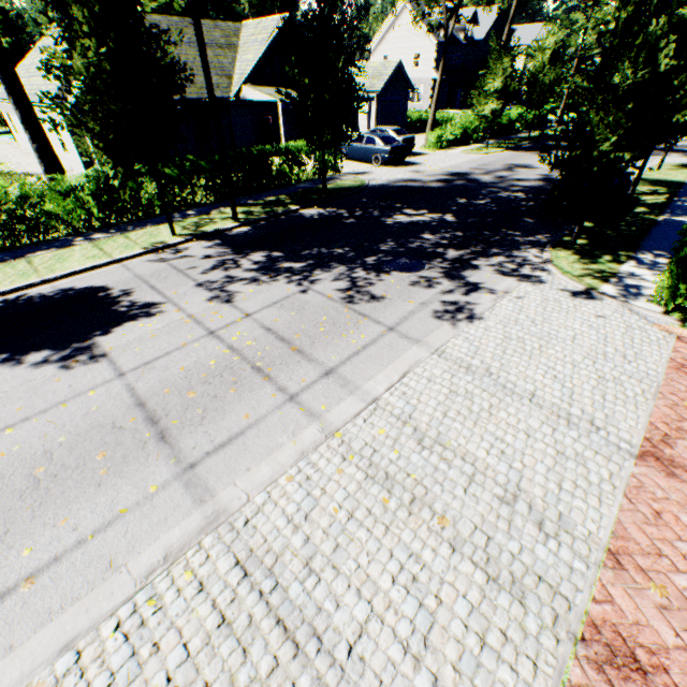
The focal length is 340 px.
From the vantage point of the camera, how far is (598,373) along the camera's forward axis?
6078mm

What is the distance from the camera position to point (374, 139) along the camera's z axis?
20484mm

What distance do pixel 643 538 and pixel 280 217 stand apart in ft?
43.7

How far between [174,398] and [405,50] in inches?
2184

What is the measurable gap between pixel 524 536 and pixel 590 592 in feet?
2.32

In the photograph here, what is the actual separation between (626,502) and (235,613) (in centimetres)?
468

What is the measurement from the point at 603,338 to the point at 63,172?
18489mm

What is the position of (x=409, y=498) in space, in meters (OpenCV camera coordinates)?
(0.81, 1.91, 4.24)

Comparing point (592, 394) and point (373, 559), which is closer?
point (373, 559)

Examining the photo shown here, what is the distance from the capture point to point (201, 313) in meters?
7.83

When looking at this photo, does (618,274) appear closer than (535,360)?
No

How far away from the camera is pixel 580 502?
13.9 ft

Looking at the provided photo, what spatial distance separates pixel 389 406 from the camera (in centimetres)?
550

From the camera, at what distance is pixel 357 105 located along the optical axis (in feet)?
41.6

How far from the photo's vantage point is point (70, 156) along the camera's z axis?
20.1m

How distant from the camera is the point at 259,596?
11.4 ft

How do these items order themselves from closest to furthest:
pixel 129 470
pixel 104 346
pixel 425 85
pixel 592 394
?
pixel 129 470 < pixel 592 394 < pixel 104 346 < pixel 425 85

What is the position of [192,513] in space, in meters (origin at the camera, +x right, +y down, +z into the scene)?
(-1.83, 2.06, 4.16)

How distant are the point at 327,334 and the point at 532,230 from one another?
9.28 meters

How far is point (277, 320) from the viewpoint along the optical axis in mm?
7562

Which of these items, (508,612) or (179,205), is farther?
(179,205)

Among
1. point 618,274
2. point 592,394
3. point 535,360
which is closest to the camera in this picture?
point 592,394

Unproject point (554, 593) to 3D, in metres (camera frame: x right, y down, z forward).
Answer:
(2.15, 2.54, 3.50)
